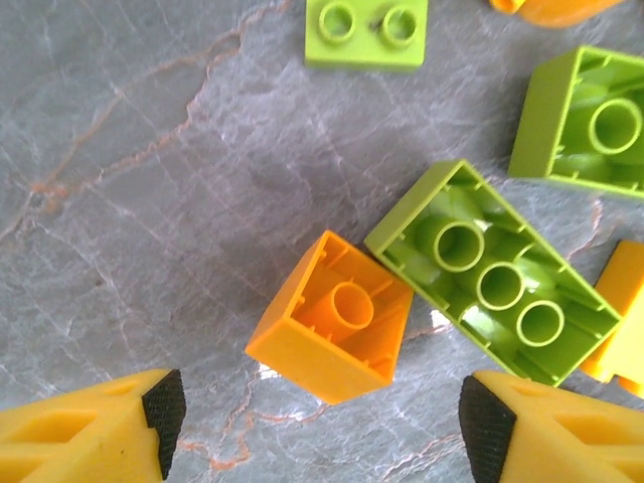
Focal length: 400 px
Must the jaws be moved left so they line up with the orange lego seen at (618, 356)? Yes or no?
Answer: No.
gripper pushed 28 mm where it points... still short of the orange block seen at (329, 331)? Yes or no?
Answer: No.
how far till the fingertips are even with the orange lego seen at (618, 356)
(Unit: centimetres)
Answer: 2.1 cm.
